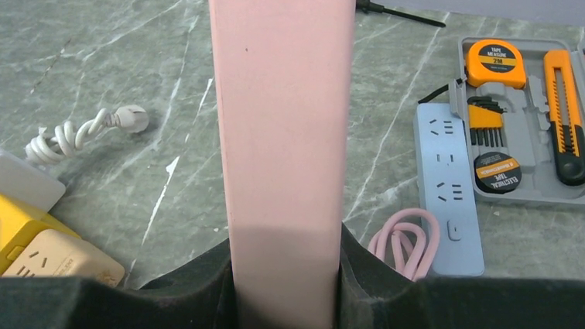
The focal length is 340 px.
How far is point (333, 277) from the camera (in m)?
0.09
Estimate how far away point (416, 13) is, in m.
0.44
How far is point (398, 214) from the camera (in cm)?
31.0
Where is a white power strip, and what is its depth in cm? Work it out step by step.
Position in the image: (441, 144)
Edge pixels: (420, 193), (472, 186)
Span in pixels = sqrt((472 - 420)^2 + (193 - 186)^2) = 52 px
Actual span: about 4.7 cm
Depth = focal length * actual span / span in pixels = 340 * 4.7 / 52 = 30.7 cm
